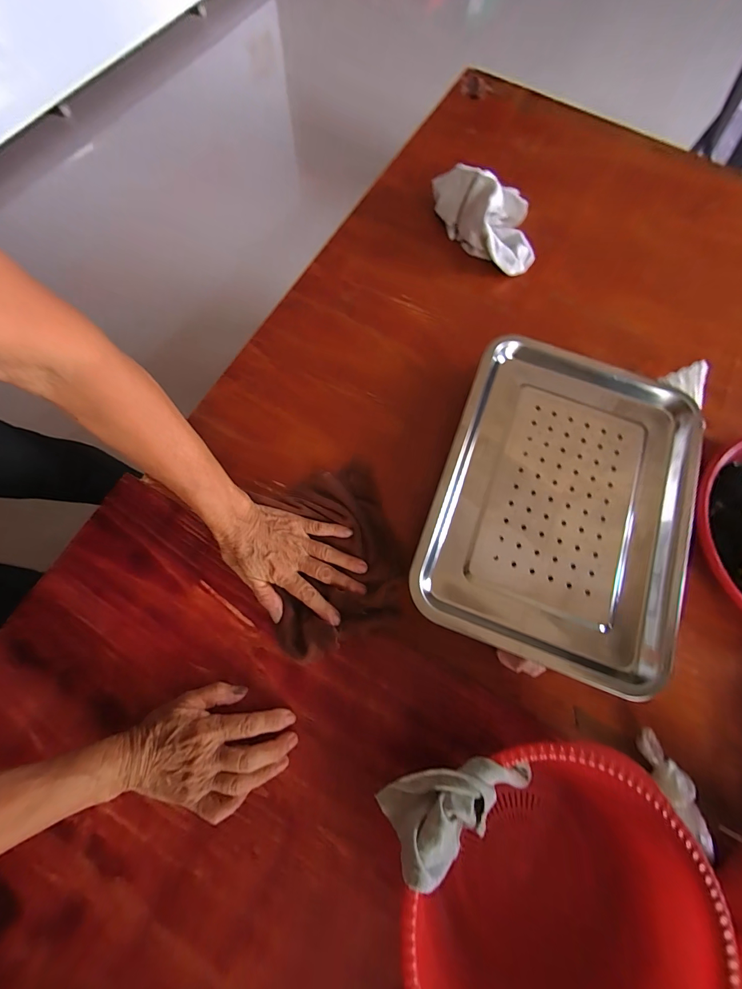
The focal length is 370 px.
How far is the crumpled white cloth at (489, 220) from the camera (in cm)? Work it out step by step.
Opposite edges: (432, 183), (535, 255)
True size ≈ 17.8 cm
Apparent size = sqrt((535 - 432)^2 + (255 - 183)^2) = 126 px
Distance from the camera = focal length * true size / apparent size = 370 * 17.8 / 126 = 52.3 cm
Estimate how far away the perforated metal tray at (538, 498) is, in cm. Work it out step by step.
Opposite edges: (623, 369), (526, 663)
True size ≈ 35.3 cm
Apparent size = sqrt((623 - 526)^2 + (663 - 369)^2) = 310 px
Distance from the camera = focal length * true size / apparent size = 370 * 35.3 / 310 = 42.1 cm
